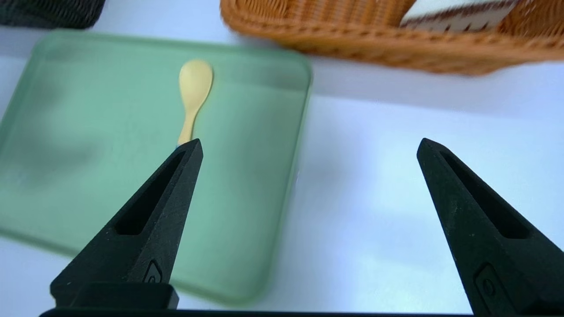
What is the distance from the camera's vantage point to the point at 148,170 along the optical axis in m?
0.322

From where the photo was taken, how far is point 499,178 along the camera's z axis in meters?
0.262

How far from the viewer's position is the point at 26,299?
31.1 cm

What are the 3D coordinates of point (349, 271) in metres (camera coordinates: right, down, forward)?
(0.060, 0.103, 0.264)

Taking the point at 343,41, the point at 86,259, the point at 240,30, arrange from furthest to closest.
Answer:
the point at 240,30 → the point at 343,41 → the point at 86,259

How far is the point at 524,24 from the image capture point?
0.863 ft

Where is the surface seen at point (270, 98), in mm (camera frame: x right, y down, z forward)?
(-16, -68, 318)

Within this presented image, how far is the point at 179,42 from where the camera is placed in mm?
348

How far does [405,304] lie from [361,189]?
0.353ft

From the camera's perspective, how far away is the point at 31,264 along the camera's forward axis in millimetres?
320

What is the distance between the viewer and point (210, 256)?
11.33 inches

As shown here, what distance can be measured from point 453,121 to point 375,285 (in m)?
0.176

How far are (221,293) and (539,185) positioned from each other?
12.26 inches

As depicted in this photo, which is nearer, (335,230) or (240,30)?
(240,30)

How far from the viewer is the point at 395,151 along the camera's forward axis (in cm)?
28.4

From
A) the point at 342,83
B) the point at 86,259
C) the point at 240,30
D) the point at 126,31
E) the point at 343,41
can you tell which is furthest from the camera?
the point at 126,31

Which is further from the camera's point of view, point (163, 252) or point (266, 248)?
point (266, 248)

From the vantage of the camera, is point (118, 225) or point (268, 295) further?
point (268, 295)

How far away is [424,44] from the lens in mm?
215

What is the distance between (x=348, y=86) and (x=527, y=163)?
7.18 inches

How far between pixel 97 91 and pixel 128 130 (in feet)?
0.250

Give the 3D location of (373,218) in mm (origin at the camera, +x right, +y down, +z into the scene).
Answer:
(85, 55, 272)

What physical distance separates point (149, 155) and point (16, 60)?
0.885ft
